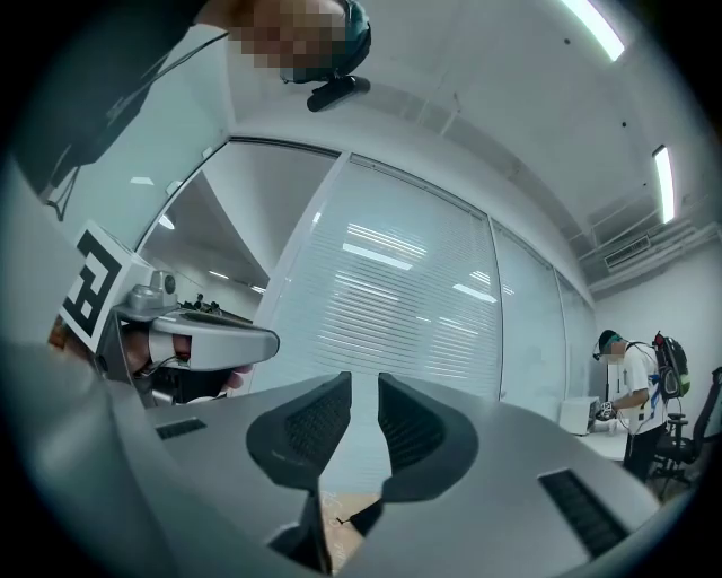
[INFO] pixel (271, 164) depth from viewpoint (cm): 108.7
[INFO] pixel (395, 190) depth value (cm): 92.7
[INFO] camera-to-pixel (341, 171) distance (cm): 85.6
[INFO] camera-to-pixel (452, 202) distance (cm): 102.6
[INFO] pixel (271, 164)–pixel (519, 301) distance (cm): 205.8
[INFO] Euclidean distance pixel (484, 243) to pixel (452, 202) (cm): 35.2
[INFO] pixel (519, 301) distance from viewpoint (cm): 86.6
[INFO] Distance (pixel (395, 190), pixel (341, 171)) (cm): 33.6
